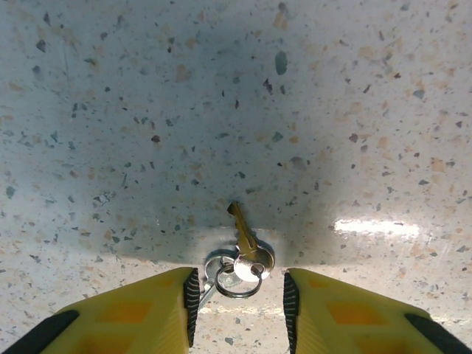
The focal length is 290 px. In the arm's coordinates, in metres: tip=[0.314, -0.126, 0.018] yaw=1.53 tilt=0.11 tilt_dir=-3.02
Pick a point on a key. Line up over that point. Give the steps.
Key: at (254, 254)
Going straight down, the gripper lands at: (240, 267)
Gap right in the image: about 0.005 m
Gap up in the image: about 0.006 m
Image right, in the arm's axes = (cos(yaw), sin(yaw)) = (cos(1.53), sin(1.53)) = (0.041, 0.999)
Image up, in the arm's axes = (-sin(yaw), cos(yaw)) = (-0.999, 0.041)
Move = gap right * image right + gap up * image up = 0.005 * (0.041, 0.999) + 0.006 * (-0.999, 0.041) = (-0.006, 0.005) m
New position = tip + move = (0.314, -0.126) + (-0.006, 0.005) = (0.308, -0.121) m
Distance to move = sqrt((-0.006)^2 + 0.005^2) = 0.008 m
Lined up to begin with (within 0.02 m)? 0.008 < 0.02, so yes
